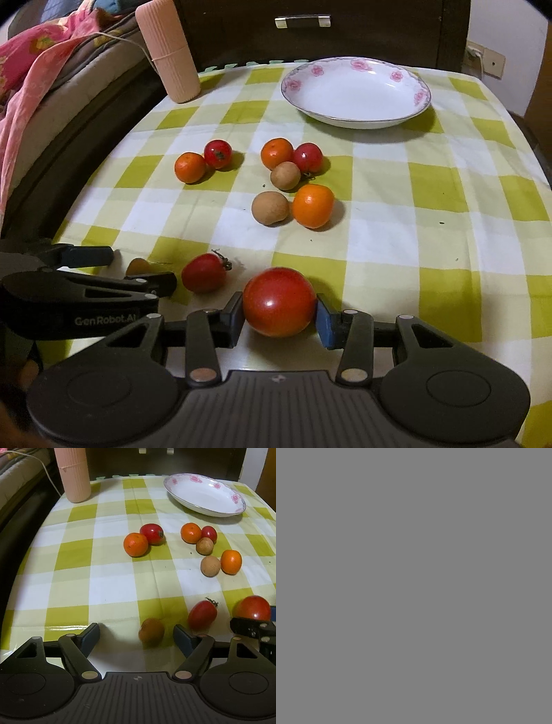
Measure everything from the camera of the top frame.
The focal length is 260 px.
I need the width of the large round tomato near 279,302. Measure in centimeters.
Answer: roughly 3.7 cm
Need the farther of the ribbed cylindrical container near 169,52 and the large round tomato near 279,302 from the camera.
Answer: The ribbed cylindrical container is the farther one.
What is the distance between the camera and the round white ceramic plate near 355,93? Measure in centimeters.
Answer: Roughly 28.2 cm.
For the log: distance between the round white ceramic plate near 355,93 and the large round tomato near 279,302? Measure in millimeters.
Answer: Looks like 289 mm.
